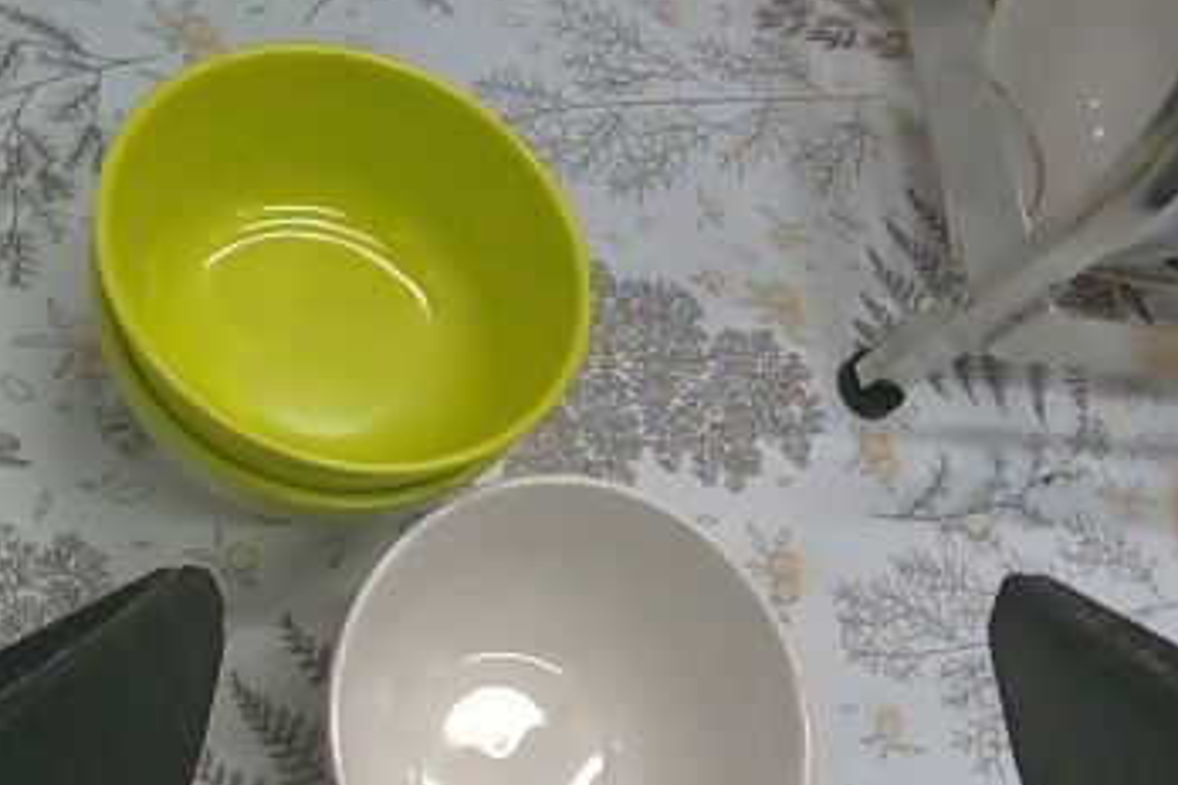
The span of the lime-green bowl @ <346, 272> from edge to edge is 11 cm.
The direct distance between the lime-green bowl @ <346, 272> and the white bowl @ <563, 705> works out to 13 cm.
